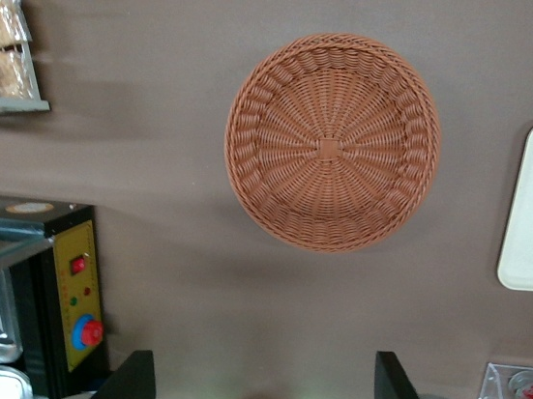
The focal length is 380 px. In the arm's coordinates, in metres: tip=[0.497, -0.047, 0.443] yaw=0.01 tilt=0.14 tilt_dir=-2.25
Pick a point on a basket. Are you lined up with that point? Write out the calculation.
Basket: pixel (332, 145)
Spot straight below the gripper: (311, 194)
Gap right in the image ≈ 0.030 m
Gap up in the image ≈ 0.073 m
Image right, in the arm's axes = (cos(yaw), sin(yaw)) = (cos(0.01), sin(0.01)) = (1.000, 0.010)
Image up, in the arm's axes = (-sin(yaw), cos(yaw)) = (-0.010, 1.000)
Move = gap right × image right + gap up × image up = 0.030 × (1.000, 0.010) + 0.073 × (-0.010, 1.000) = (0.029, 0.073) m
Goal = tip + move = (0.497, -0.047) + (0.029, 0.073) = (0.526, 0.026) m
Distance to move = √(0.029² + 0.073²) = 0.079 m
Lined up (within 0.02 m)? 0.079 ≥ 0.02, so no
